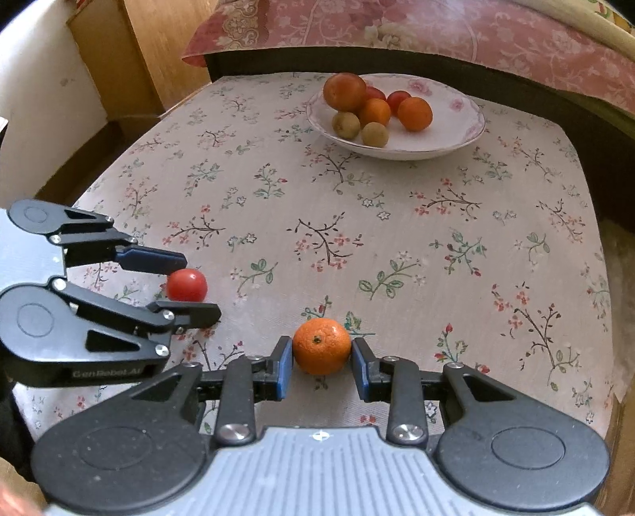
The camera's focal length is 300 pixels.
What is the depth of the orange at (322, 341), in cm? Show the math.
Real size: about 2.8 cm
Endpoints: (322, 318), (322, 375)
Size in pixels = 375 - 318 = 57 px
Depth = focal length * real size / size in pixels = 300 * 2.8 / 57 = 14.7 cm
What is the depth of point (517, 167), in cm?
23.6
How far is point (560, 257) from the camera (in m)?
0.178
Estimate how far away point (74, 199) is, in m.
0.842
